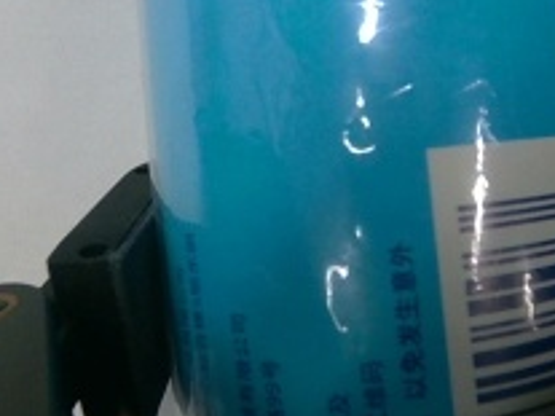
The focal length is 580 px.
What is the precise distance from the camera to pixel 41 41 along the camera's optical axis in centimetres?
11.2

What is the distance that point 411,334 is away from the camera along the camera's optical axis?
53mm

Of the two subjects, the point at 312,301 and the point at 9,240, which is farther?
the point at 9,240

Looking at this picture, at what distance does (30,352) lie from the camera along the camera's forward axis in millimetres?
68

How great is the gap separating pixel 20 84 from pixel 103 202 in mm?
39

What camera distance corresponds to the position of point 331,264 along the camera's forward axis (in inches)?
2.15

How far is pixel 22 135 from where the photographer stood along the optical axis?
0.11 metres

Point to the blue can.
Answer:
(376, 197)

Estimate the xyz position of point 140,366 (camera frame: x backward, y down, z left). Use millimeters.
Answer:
(-81, 21, 18)

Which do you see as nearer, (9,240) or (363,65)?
(363,65)

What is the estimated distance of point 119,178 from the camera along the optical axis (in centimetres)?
11.1

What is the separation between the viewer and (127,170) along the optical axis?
11.1 centimetres

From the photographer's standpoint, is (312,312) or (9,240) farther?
(9,240)

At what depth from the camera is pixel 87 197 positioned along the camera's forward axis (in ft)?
0.37

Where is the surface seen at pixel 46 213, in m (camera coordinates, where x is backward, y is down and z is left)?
(-0.112, 0.001, 0.042)
